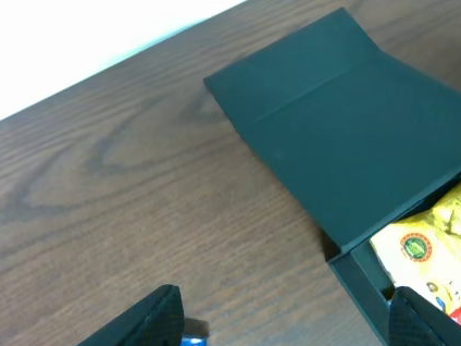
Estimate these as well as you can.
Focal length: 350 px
Side offset from my fingertips to the lid? [m] -> Something like 0.078 m right.
Is the packet at column 440, row 248 on the left or right of the gripper as seen in the photo? -> Confirmed: right.
How far is the packet at column 440, row 248 in front of your fingers, counting only the gripper's forward direction? [m] -> 0.178 m in the pointing direction.
Quick one: depth of the lid? [m] -> Roughly 0.343 m from the viewpoint.
